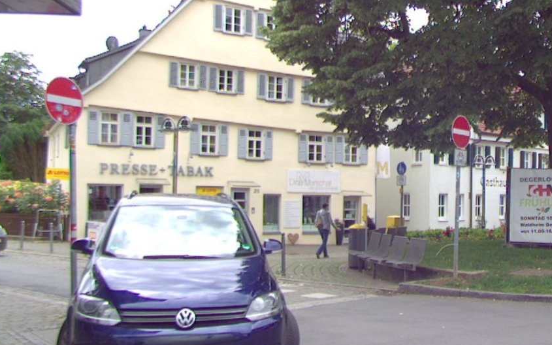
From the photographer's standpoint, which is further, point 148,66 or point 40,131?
point 40,131

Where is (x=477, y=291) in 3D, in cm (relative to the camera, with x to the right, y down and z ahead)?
(336, 191, 1040)

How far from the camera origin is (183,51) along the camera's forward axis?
26973mm

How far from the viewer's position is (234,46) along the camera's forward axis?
27629 mm

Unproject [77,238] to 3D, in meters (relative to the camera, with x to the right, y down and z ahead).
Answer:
(-1.78, 0.58, 6.31)

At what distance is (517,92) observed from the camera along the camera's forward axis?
19342 millimetres

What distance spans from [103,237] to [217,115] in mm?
20840

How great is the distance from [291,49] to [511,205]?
21.4 feet

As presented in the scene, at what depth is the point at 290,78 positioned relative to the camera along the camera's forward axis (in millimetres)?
28655

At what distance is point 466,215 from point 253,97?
42.5ft

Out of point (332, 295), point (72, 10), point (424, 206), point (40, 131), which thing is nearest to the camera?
point (72, 10)

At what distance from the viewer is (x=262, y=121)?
2833cm

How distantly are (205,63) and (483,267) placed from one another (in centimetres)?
1790

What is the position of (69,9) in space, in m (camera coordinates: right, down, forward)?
(-1.85, -1.44, 6.35)

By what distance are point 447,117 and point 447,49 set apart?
136cm

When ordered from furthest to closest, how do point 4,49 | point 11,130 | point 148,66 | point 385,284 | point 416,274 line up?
point 4,49
point 11,130
point 148,66
point 416,274
point 385,284

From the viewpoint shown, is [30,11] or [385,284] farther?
[385,284]

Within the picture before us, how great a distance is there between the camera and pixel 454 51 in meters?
13.4

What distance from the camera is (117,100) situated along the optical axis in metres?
26.4

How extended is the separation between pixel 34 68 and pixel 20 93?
8.47 feet

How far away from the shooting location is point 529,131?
63.8 feet

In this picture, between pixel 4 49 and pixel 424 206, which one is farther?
pixel 4 49

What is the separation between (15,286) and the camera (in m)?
12.2
